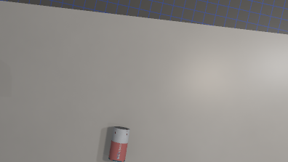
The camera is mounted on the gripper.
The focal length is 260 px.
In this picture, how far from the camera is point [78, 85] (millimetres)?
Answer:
400
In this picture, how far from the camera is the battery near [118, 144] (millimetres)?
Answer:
378
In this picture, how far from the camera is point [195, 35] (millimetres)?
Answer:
421
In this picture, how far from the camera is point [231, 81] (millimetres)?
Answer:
424
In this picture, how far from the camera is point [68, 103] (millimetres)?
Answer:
398
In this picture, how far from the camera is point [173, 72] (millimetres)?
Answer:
416
